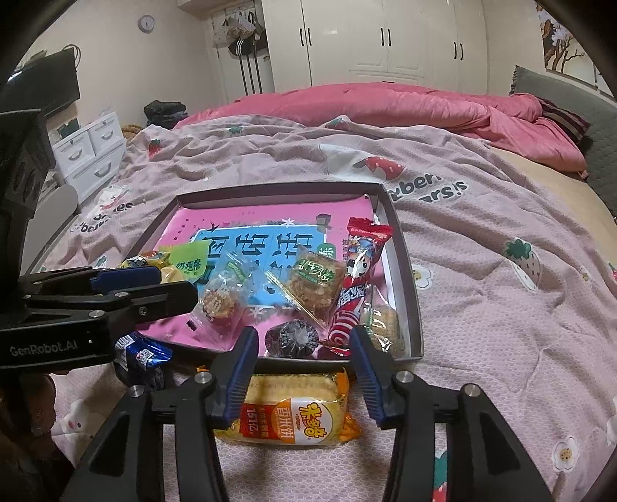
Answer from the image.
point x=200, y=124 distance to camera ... 542 mm
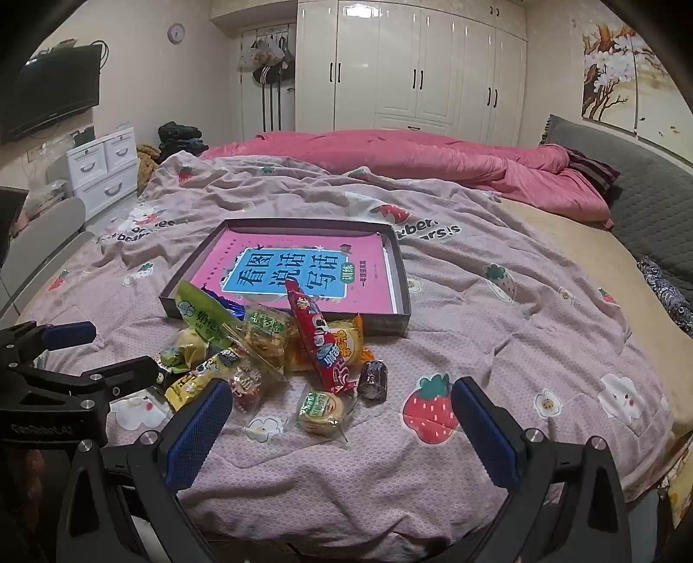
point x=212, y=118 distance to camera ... 2168 mm
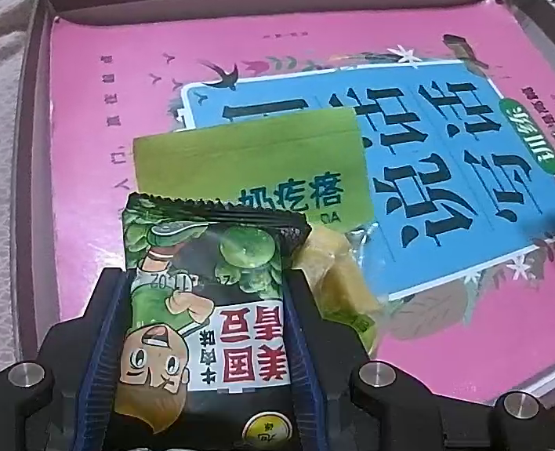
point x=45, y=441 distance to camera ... 66 mm
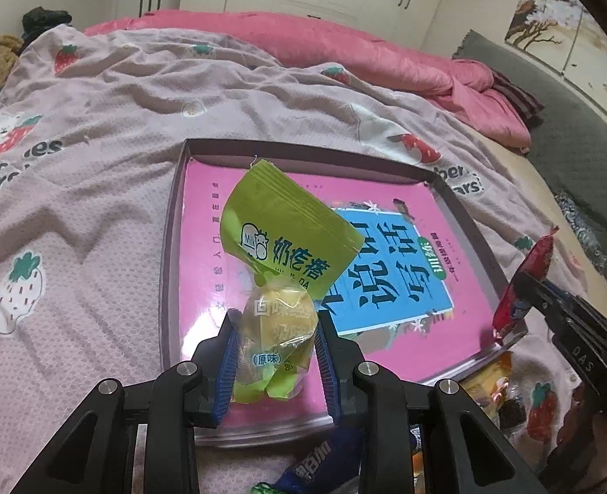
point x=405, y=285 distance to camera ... 213 mm
